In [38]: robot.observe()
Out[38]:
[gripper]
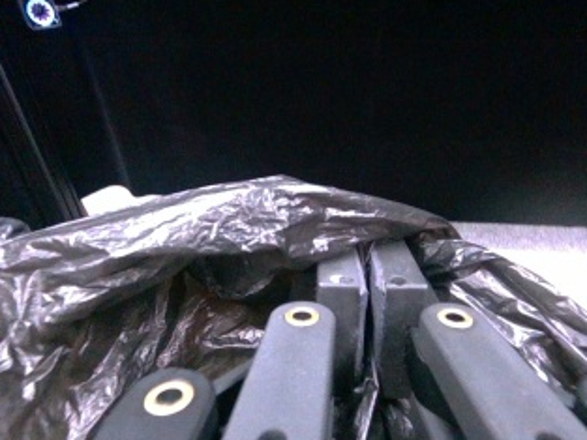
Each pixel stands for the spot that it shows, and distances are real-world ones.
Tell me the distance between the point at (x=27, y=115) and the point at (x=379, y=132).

roughly 94.2 cm

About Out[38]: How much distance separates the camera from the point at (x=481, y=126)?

Its depth is about 106.5 cm.

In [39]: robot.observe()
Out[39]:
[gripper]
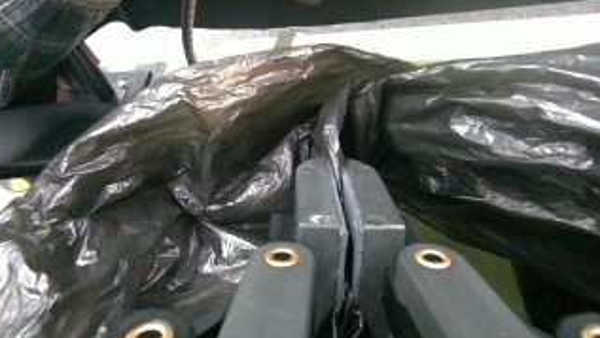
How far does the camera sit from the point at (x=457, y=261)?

I'd say 7.3 cm.

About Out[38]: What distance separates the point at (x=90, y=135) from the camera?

About 126.0 cm.

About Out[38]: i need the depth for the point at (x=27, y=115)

111.3 cm from the camera.

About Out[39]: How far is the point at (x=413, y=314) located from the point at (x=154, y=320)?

Around 4.0 cm, point to point.

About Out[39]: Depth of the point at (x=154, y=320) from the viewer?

Approximately 5.9 cm.

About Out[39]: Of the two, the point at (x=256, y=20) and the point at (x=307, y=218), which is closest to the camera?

The point at (x=307, y=218), it seems.

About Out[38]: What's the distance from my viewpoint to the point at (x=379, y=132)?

Roughly 109.4 cm.

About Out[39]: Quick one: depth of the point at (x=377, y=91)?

It's 16.8 cm away.

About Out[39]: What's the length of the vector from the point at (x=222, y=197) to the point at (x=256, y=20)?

The distance is about 109.3 cm.

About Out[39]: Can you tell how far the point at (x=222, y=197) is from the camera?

About 17.1 cm from the camera.

